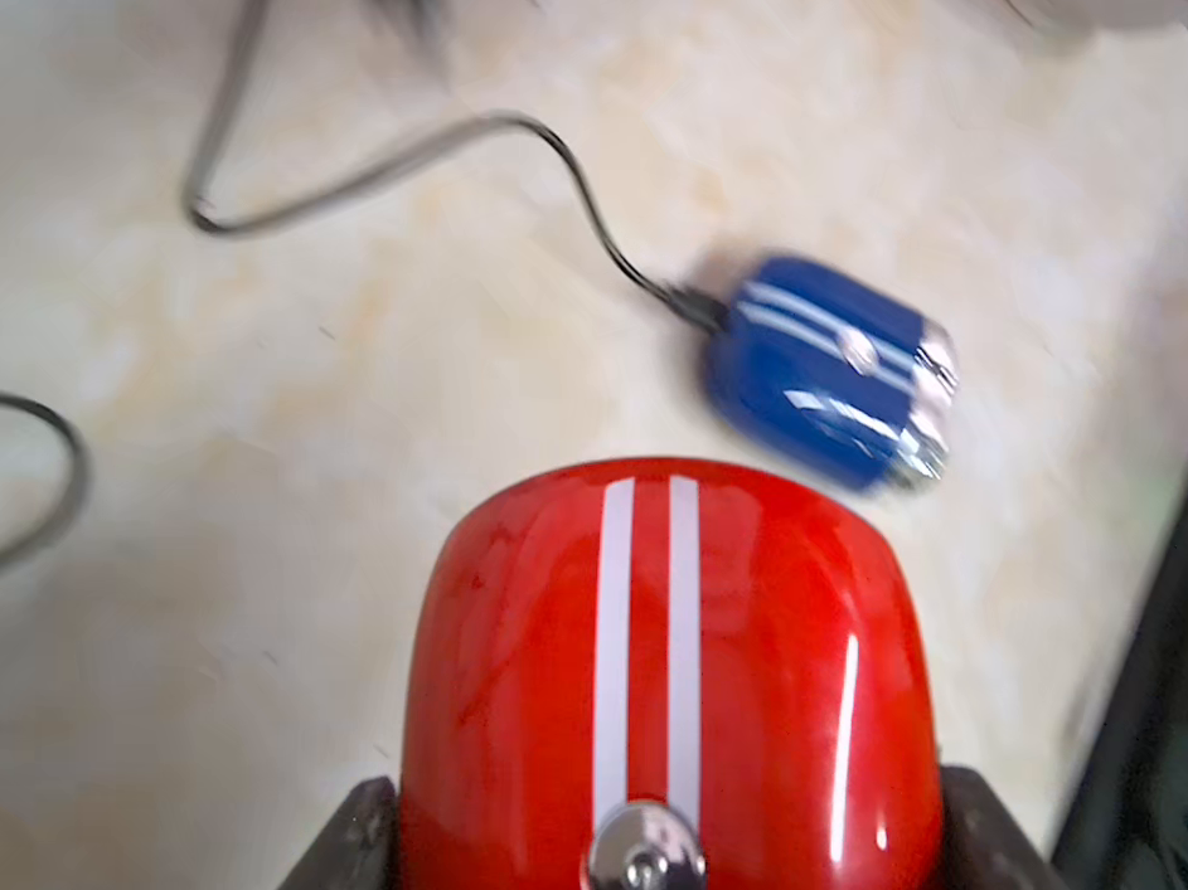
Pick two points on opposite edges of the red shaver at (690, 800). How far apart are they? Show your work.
Real size: about 5.2 cm
Edges: (399, 800), (940, 800)
Size in the image = 940 - 399 = 541 px
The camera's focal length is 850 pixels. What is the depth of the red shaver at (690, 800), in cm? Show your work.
Depth = focal length * real size / size in the image = 850 * 5.2 / 541 = 8.2 cm
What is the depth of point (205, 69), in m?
0.224
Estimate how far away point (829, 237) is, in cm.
29.1
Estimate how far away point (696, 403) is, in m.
0.248
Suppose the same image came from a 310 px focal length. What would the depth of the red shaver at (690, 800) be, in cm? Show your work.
Depth = focal length * real size / size in the image = 310 * 5.2 / 541 = 3.0 cm
